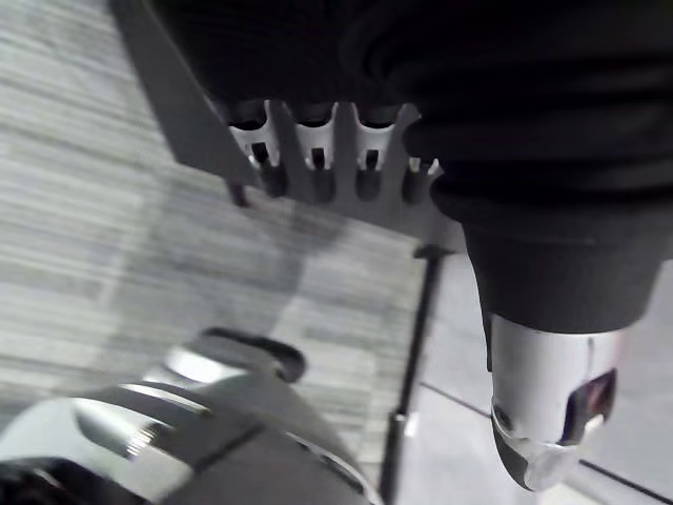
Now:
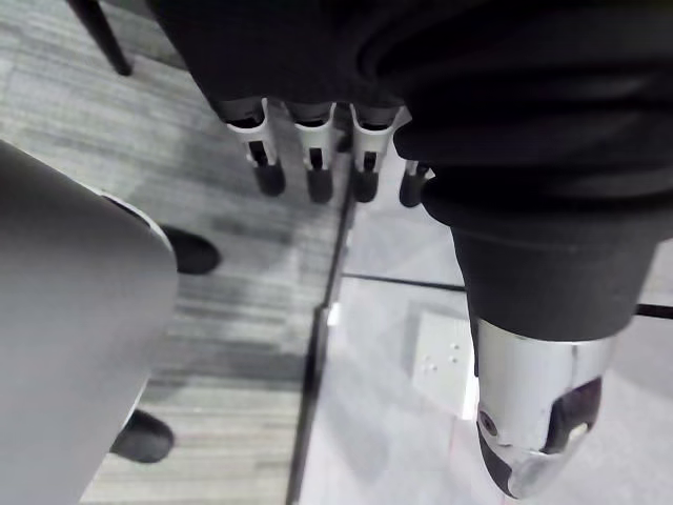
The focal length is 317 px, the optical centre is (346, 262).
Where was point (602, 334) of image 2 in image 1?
on the gripper
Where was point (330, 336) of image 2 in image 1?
[409, 447]
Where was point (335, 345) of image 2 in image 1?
[415, 458]
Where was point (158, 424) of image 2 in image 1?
out of view
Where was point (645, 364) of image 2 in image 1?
out of view
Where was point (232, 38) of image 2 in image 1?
on the gripper
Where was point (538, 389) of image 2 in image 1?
on the gripper
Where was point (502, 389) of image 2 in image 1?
on the gripper
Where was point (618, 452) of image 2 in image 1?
out of view
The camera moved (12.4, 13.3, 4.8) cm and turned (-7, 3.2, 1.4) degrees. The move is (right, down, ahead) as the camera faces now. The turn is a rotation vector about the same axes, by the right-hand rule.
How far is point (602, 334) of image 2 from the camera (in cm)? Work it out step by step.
Same point in image 1: it moves with the camera, so can't triangulate
Estimated depth ≈ 6.1 cm
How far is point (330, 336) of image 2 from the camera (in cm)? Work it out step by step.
Same point in image 1: (409, 447)
Lens distortion: small
Corrected for the turn = (409, 447) rotated by (7, -3.2, -1.4) degrees = (391, 396)
Shift in x = 391 − 330 = 61 px
Pixels from centre = 391 − 346 = 45 px
Depth = (focal length × move right − pixels from centre × move ahead) / shift = (317 × 12.4 − 45 × 4.8) / 61 = (3930.8 − 216) / 61 = 3714.8 / 61 = 60.9 cm
